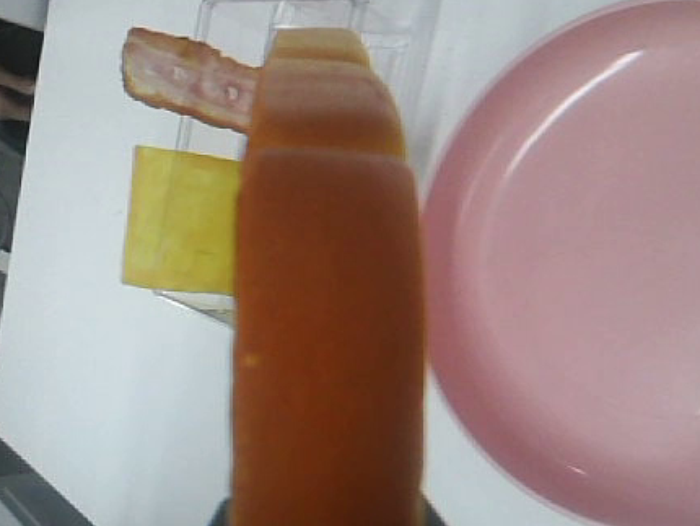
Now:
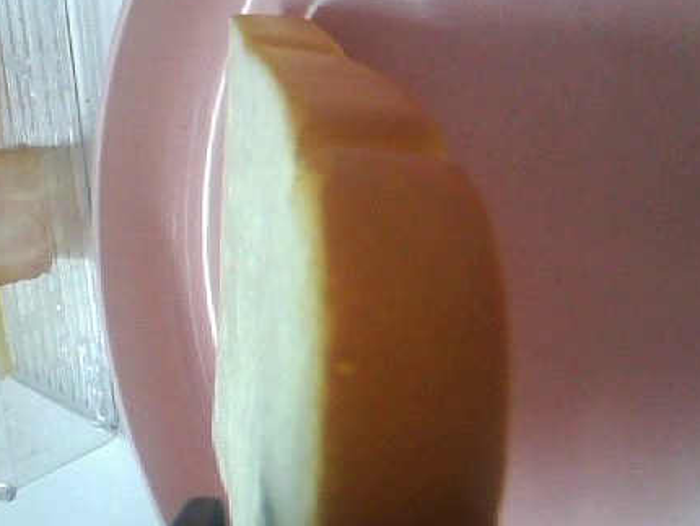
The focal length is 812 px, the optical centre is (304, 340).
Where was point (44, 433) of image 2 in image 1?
hidden
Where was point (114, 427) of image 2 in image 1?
hidden
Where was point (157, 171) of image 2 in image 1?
[470, 163]
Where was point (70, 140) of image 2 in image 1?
hidden
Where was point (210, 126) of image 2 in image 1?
[512, 145]
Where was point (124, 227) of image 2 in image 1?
[441, 189]
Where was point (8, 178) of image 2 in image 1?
hidden
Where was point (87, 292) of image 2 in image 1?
hidden
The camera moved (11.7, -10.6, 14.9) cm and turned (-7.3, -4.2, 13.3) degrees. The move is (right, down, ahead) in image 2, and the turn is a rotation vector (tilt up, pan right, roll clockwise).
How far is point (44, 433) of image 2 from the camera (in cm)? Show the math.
Match in image 1: hidden, so can't triangulate
Depth by eye ~ 29.7 cm
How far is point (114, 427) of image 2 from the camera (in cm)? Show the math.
Match in image 1: hidden, so can't triangulate
Depth by eye ~ 30.5 cm
